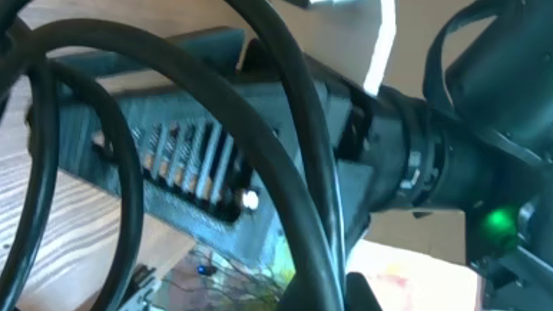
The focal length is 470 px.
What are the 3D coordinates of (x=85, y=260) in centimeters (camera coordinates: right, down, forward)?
(-20.6, 11.3, 54.0)

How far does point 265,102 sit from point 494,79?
0.10 metres

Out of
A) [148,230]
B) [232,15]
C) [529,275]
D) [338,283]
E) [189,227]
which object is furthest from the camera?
[232,15]

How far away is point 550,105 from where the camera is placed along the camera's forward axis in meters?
0.17

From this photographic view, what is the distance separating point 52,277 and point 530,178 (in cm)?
45.2

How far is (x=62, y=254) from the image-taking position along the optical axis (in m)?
0.50

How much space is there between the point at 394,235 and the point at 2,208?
2.407 ft

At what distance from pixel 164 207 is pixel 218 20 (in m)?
0.61

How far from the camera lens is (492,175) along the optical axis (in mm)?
223

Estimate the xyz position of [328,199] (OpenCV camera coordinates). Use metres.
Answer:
(0.009, 0.008, 0.083)

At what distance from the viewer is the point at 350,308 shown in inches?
2.95

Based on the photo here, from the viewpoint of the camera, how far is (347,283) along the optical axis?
8.4cm

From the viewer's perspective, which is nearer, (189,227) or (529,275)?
(189,227)

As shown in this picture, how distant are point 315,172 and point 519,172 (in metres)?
0.17

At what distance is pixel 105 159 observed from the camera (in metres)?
0.14

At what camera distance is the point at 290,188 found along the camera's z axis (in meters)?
0.08

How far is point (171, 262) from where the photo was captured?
78.1 cm

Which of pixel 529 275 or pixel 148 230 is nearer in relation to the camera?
pixel 529 275

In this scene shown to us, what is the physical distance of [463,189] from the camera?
218 mm

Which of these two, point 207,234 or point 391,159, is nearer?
point 207,234

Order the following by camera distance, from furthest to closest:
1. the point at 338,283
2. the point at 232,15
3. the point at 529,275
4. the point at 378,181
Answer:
the point at 232,15 → the point at 529,275 → the point at 378,181 → the point at 338,283

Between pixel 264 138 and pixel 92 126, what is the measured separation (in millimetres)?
74

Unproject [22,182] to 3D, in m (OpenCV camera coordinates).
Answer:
(-0.210, 0.022, 0.415)
